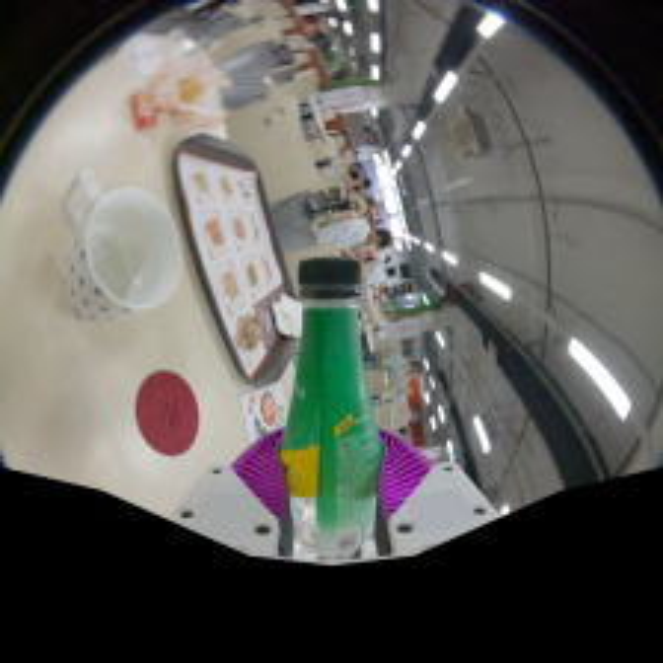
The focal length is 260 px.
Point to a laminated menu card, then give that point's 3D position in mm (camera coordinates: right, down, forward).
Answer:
(226, 217), at (-173, -183, 366)

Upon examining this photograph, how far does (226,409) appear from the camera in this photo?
0.314m

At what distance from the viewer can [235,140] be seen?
54.2 centimetres

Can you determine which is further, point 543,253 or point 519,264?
point 519,264

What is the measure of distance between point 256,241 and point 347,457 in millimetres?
455

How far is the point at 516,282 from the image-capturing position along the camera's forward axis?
371.4 cm

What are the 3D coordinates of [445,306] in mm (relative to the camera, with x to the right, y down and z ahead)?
(3143, -666, 6755)

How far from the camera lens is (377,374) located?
6.287 ft

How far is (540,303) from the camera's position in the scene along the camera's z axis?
3098mm

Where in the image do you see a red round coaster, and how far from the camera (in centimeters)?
[170, 409], 21.8 centimeters

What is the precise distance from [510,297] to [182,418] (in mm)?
3966

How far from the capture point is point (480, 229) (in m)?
4.523

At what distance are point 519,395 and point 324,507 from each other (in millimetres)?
4460

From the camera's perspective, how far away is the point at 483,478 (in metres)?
5.066

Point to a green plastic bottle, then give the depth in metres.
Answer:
(330, 401), 0.097 metres

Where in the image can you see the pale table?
(90, 386)

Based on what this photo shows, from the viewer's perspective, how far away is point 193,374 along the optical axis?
0.267 meters

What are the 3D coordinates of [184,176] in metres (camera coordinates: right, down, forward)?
(-0.204, -0.212, 0.263)

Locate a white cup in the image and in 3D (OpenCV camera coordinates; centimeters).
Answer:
[119,250], at (-17.9, -6.7, 15.1)

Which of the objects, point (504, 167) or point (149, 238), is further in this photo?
point (504, 167)

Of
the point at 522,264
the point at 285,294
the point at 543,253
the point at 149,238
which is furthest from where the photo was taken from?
the point at 522,264

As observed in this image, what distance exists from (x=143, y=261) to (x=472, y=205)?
19.775 ft
